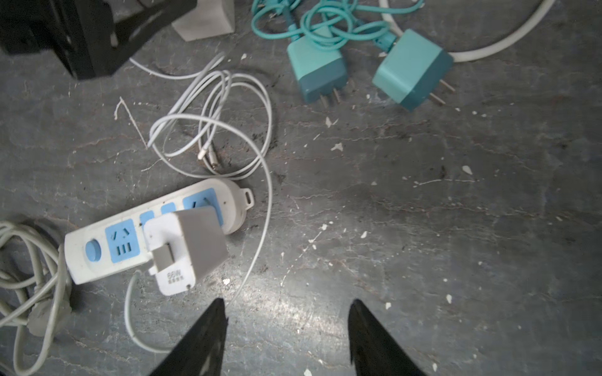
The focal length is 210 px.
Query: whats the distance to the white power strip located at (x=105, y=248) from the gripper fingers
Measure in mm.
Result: Around 214 millimeters
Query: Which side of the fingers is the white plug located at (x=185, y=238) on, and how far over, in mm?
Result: 67 millimeters to the left
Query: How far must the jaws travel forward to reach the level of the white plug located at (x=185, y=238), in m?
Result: Around 0.051 meters
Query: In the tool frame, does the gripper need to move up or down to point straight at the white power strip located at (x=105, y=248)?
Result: Down
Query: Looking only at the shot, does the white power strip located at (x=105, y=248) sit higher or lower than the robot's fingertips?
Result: Higher
